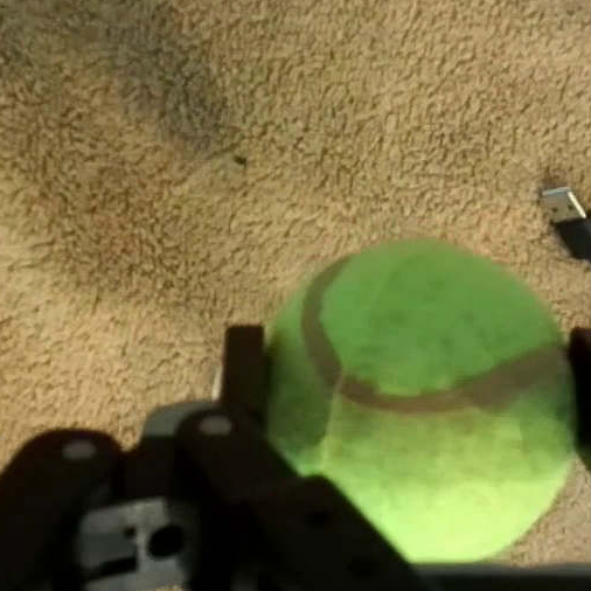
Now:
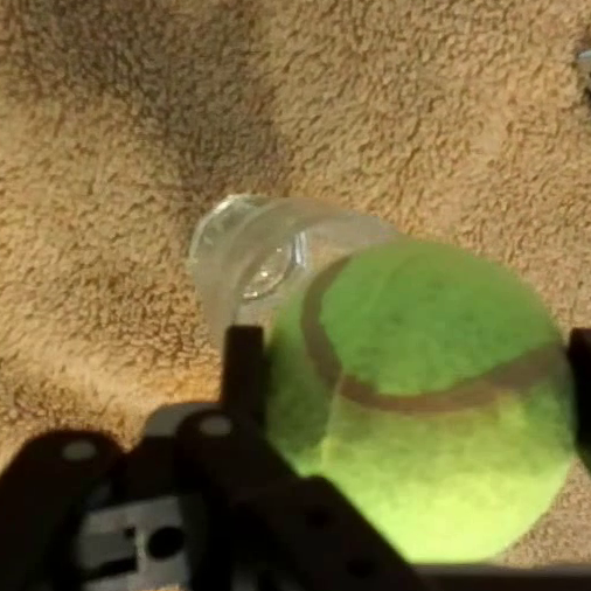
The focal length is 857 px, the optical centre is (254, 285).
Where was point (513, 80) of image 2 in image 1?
[485, 222]
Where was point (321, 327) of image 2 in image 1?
moved
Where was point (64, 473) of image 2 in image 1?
on the gripper
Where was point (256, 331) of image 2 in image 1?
on the gripper
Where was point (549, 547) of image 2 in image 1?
out of view
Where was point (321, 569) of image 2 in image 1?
on the gripper
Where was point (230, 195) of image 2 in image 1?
hidden
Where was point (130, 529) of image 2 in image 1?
on the gripper
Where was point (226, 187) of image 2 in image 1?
hidden
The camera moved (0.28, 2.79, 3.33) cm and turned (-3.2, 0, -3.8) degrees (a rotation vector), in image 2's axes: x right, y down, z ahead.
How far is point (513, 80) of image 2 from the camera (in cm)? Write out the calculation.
Match in image 1: (485, 222)
Lens distortion: small
Corrected for the turn = (485, 222) rotated by (3.2, 0, 3.8) degrees = (491, 189)
Parallax in y = 189 - 80 = 109 px
Pixels from centre = 189 - 285 = -96 px
Depth = (focal length * move down - pixels from centre * move ahead) / parallax = (857 * 2.79 - (-96) * 3.33) / 109 = (2391.03 - (-319.68)) / 109 = 2710.71 / 109 = 24.9 cm
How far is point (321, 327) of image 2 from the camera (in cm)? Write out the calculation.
Match in image 1: it moved, so can't triangulate
Depth by eye: about 14.7 cm
